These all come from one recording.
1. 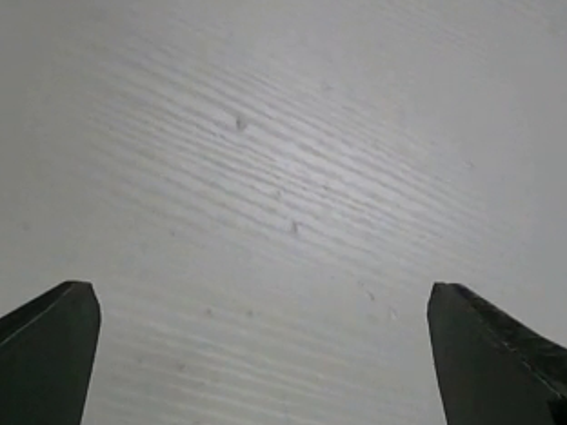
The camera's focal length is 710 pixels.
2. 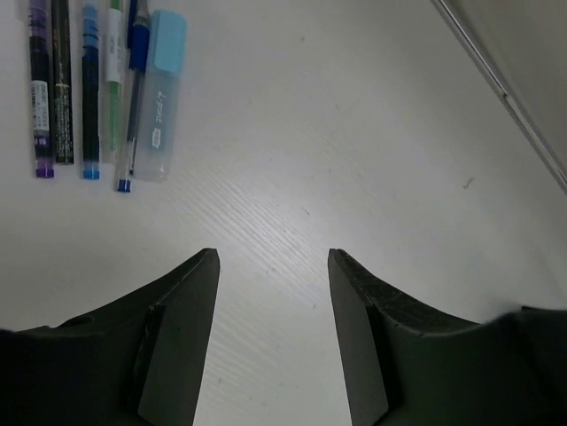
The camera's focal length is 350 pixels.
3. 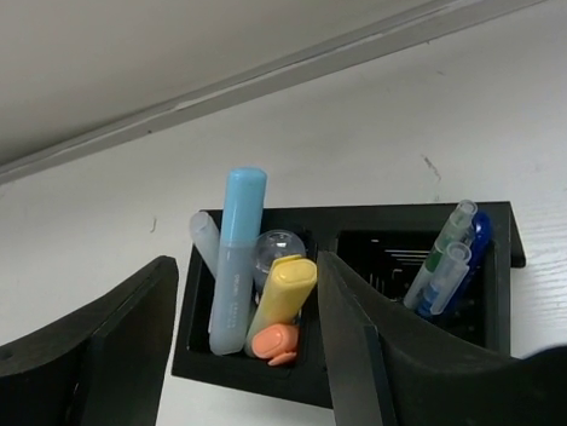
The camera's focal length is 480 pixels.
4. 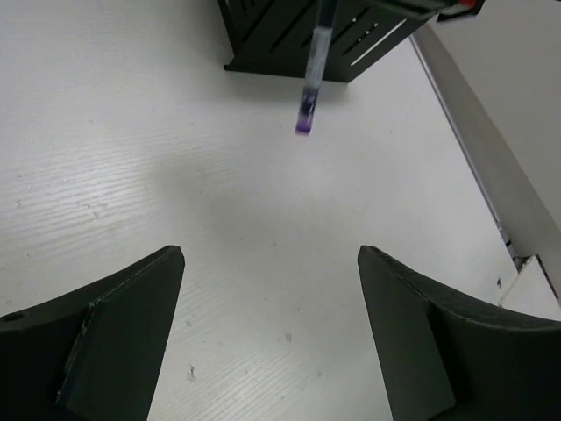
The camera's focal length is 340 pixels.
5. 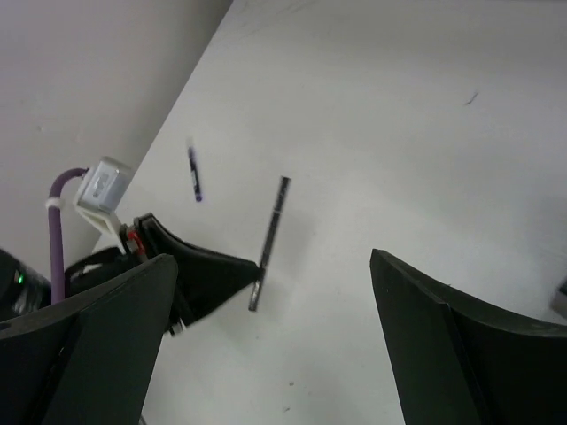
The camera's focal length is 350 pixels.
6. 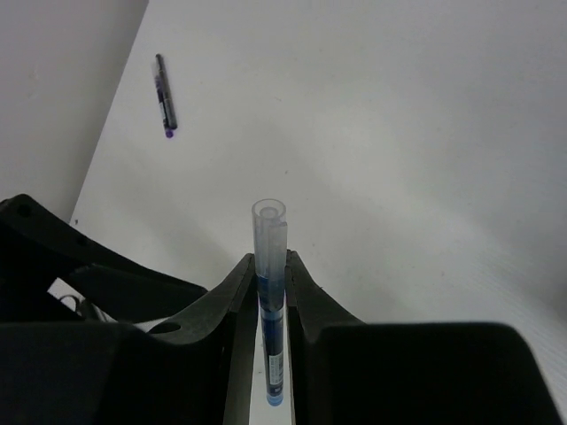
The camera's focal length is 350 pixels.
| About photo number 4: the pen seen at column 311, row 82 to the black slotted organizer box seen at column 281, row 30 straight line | 0.143 meters |
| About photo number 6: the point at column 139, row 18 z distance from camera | 0.645 meters |
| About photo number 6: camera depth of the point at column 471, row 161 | 0.243 meters |
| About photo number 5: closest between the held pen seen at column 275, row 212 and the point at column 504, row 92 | the point at column 504, row 92 |
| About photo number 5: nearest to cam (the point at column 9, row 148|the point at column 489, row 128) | the point at column 489, row 128 |
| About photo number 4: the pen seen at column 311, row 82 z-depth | 0.201 meters |
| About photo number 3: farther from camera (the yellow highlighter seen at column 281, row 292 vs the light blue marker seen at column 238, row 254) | the light blue marker |
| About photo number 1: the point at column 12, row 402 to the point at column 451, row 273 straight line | 0.199 meters |
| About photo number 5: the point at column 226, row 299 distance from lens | 0.328 meters |
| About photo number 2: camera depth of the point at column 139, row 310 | 0.081 meters |
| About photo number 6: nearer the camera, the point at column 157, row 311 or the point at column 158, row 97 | the point at column 157, row 311 |
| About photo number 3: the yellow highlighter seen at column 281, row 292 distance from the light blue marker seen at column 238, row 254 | 0.056 meters |
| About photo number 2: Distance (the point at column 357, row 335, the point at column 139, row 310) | 0.054 meters |
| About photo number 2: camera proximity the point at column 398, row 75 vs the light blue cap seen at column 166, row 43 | the light blue cap seen at column 166, row 43 |
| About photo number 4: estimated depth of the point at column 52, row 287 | 0.217 meters |
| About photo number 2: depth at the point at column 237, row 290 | 0.266 meters |
